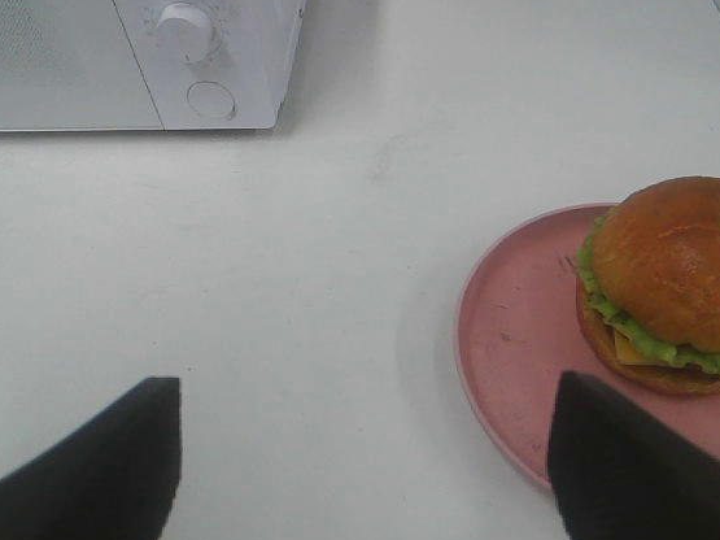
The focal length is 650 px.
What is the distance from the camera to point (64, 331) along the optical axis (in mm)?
434

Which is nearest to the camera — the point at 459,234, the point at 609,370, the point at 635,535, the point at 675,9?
the point at 635,535

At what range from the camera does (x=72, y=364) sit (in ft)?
1.372

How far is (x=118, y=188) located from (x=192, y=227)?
0.267 ft

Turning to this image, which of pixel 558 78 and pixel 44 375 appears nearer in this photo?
pixel 44 375

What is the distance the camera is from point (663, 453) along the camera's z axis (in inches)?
3.47

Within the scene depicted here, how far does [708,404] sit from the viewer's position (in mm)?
369

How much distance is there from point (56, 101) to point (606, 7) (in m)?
0.511

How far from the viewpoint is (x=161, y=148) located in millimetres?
544

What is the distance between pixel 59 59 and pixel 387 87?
0.264 m

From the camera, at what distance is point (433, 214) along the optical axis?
1.556 ft

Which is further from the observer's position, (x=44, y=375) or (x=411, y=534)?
(x=44, y=375)

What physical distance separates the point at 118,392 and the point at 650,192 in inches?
12.98

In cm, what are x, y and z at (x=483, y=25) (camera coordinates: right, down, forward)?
(12.0, -23.8, 62.6)

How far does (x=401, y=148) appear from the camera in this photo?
52.4cm

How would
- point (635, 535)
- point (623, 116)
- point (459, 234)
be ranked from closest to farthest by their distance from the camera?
point (635, 535) < point (459, 234) < point (623, 116)

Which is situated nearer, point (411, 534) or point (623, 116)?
point (411, 534)

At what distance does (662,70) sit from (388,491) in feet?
1.444

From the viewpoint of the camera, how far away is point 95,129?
0.536 m

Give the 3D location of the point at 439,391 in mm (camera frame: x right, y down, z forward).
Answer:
(47, 72, 385)

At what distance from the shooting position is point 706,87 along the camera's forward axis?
547mm

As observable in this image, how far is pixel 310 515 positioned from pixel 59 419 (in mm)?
166

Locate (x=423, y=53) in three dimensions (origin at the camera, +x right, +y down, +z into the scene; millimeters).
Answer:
(60, -203, 603)
